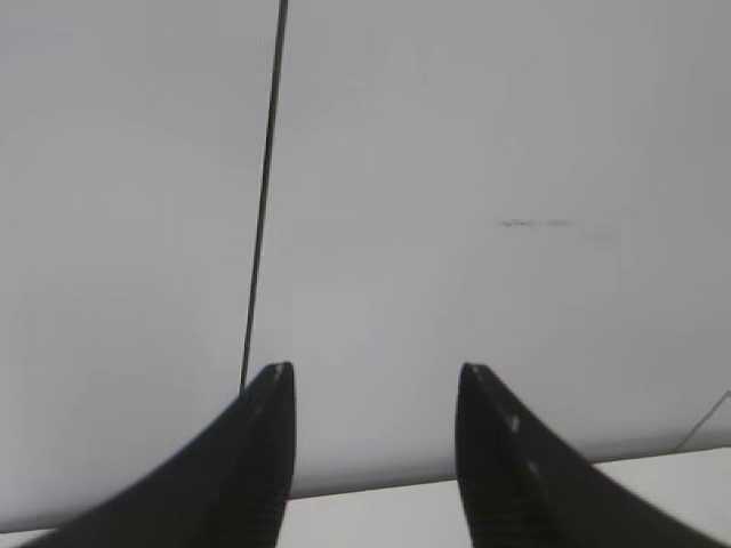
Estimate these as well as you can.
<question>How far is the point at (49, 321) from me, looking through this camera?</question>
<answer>Approximately 331mm.</answer>
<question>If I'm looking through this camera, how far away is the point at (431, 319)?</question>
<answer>About 410mm.</answer>
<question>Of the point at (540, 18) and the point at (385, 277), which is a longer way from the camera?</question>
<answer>The point at (385, 277) is farther.</answer>
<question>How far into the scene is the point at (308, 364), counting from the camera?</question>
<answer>Approximately 412mm.</answer>
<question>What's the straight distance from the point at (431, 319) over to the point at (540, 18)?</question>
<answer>Around 211mm, point to point.</answer>
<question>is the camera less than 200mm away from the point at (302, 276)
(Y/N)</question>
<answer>N</answer>
